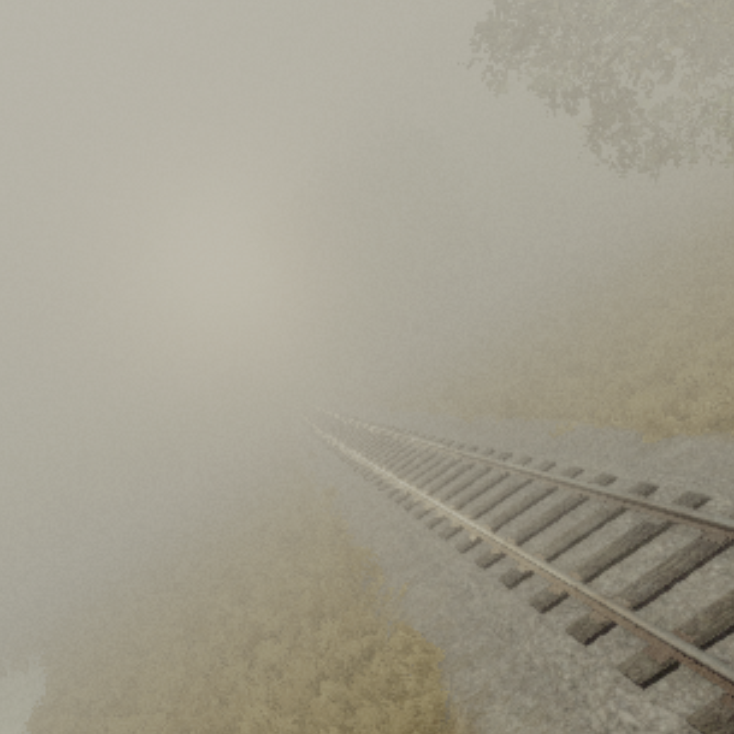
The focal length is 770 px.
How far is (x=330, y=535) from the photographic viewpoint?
21.0 m

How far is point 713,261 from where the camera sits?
24.8 metres

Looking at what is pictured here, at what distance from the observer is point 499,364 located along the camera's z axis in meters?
31.3

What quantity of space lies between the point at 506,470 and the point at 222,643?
311 inches

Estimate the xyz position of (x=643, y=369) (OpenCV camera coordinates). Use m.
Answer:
(6.09, 0.16, 18.19)

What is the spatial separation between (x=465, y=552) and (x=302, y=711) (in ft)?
12.5

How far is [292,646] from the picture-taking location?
15375 millimetres

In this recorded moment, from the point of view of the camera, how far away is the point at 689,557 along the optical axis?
8736 millimetres

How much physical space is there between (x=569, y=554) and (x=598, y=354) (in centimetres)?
1372

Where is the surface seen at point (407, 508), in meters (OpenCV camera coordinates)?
(0.88, 3.39, 17.97)

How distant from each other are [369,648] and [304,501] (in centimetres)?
1699

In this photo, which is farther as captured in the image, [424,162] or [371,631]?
[424,162]

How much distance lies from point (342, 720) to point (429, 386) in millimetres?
29232

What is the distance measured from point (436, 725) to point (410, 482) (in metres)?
11.3

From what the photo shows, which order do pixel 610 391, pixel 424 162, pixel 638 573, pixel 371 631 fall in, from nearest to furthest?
1. pixel 638 573
2. pixel 371 631
3. pixel 610 391
4. pixel 424 162

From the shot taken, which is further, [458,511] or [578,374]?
[578,374]

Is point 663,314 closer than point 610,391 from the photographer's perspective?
No

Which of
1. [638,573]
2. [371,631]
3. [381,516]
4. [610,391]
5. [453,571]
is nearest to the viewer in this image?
[638,573]

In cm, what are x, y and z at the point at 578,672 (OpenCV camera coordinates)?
(214, 317, 794)

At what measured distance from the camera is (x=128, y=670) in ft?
69.5
